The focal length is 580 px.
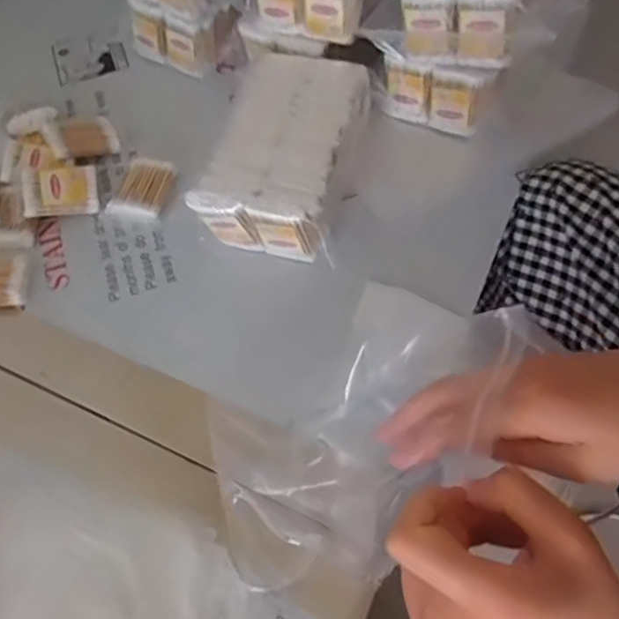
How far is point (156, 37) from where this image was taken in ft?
2.281

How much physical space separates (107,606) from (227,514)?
0.105 m

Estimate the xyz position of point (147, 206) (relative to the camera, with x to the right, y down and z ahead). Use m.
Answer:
(-0.166, -0.105, 0.589)

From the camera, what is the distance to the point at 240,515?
44.1cm

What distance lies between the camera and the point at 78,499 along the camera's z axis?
0.451 meters

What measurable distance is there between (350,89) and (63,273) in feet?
1.122

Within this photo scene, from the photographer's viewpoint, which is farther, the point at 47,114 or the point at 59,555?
the point at 47,114

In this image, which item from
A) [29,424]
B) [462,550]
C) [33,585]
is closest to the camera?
[462,550]

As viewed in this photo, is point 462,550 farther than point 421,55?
No

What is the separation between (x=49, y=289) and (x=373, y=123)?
0.390 metres

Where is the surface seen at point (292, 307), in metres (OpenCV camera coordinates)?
(-0.018, -0.002, 0.608)

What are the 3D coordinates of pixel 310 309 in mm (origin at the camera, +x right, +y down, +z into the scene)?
(1, 0, 606)

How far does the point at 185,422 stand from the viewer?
0.489 metres

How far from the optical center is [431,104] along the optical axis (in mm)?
628

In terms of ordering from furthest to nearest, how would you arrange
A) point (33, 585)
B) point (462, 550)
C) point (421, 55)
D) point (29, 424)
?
point (421, 55) > point (29, 424) > point (33, 585) > point (462, 550)

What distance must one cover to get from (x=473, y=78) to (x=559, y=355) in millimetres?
383

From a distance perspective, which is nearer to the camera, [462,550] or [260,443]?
[462,550]

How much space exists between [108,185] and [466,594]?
0.555 meters

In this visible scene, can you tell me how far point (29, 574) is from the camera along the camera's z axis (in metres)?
0.426

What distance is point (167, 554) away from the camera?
430mm

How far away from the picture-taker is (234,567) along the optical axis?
42.5cm

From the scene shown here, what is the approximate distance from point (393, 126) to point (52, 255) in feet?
1.289

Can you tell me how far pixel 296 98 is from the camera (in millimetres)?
580
